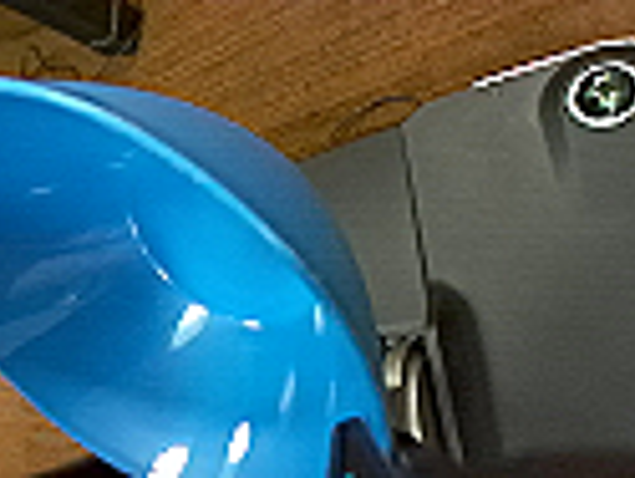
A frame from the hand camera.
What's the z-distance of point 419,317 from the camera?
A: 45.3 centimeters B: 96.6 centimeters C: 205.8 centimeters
A
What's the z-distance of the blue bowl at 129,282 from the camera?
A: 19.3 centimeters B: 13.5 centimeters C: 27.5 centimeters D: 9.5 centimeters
A
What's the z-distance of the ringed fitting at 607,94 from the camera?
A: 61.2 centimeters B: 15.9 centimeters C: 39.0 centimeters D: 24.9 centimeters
C
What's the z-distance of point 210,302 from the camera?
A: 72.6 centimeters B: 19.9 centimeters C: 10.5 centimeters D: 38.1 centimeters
B
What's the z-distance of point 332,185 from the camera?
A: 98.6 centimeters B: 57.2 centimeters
B
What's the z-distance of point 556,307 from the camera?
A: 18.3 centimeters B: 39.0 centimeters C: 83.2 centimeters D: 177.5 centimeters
B
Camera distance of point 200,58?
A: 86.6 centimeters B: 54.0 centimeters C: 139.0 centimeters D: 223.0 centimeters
A
